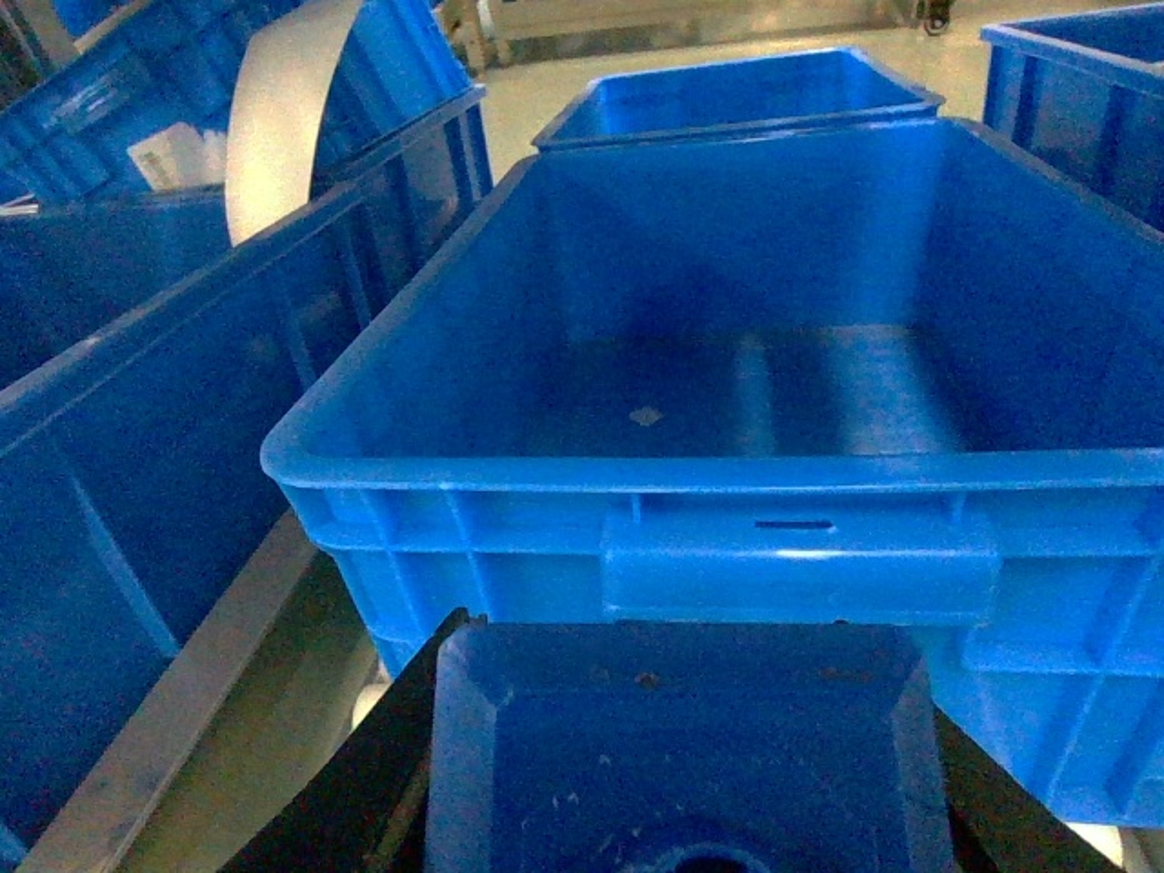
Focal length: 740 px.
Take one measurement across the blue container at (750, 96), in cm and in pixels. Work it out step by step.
True span ~ 31.5 cm
Endpoints: (555, 118), (904, 80)
Span in the image = sqrt((904 - 555)**2 + (118 - 80)**2) = 351 px
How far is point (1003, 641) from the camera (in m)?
0.215
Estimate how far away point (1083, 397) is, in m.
0.336
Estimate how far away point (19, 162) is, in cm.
64.6
